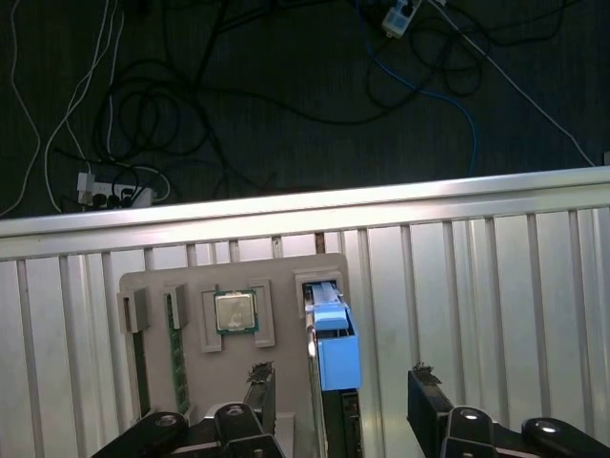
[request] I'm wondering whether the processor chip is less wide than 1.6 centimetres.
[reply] no
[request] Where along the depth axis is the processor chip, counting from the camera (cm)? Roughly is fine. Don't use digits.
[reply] thirty-three centimetres
